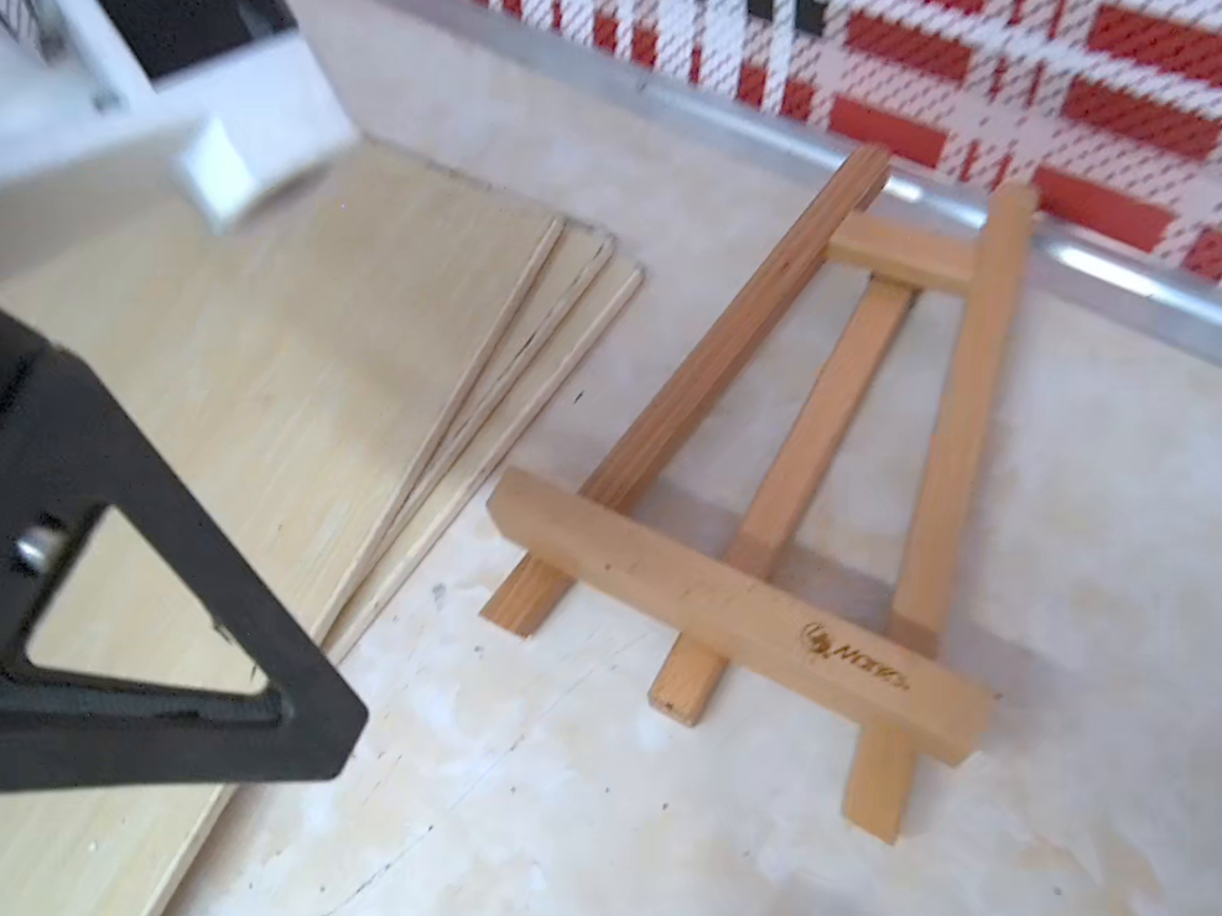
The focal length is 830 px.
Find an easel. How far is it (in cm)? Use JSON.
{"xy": [863, 672], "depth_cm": 27.7}
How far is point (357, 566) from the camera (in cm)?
35.7
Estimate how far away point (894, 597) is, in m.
0.31
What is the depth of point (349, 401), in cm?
39.7
